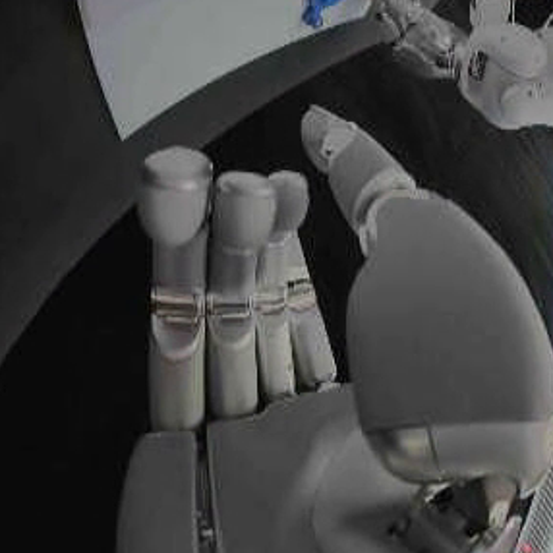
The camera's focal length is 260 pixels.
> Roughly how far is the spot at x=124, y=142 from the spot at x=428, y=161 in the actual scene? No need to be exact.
That's roughly 92 cm.
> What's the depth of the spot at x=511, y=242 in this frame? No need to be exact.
83 cm.
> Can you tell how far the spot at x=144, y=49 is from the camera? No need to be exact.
It's about 15 cm away.
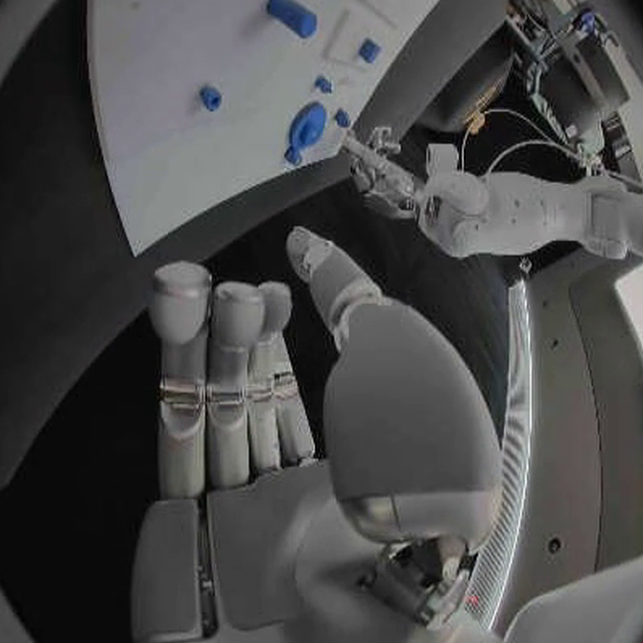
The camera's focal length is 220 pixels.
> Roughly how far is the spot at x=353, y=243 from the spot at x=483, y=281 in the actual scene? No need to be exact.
That's roughly 153 cm.
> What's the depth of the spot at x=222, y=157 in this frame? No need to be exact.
19 cm.
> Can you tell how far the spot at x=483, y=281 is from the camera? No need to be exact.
It's about 165 cm away.
